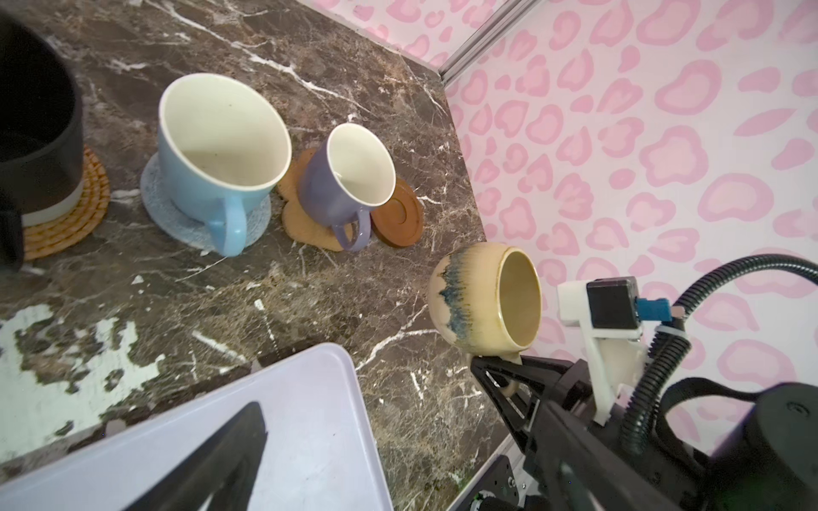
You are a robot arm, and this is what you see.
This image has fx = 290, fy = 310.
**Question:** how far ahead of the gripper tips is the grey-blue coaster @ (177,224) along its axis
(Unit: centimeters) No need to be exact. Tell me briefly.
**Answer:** 18 cm from the fingertips.

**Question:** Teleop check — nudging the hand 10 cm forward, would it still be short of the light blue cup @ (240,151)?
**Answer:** yes

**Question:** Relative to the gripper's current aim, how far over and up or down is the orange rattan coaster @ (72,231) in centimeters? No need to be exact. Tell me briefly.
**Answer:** Go 24 cm left and 1 cm up.

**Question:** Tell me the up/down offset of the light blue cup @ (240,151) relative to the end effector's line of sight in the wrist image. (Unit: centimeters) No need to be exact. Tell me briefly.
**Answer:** 5 cm up in the wrist view.

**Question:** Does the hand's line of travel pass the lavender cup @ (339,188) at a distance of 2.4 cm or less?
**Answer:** no

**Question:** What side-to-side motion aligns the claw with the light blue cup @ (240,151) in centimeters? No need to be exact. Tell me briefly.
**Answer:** 14 cm left.

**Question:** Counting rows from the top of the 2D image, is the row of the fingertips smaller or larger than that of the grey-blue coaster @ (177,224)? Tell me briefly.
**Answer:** The row number is larger for the fingertips.

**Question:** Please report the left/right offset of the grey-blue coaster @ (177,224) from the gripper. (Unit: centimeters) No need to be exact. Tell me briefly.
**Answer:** Looks like 19 cm left.

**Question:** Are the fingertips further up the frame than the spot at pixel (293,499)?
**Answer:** Yes.

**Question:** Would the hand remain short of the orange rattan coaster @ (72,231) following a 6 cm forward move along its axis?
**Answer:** yes

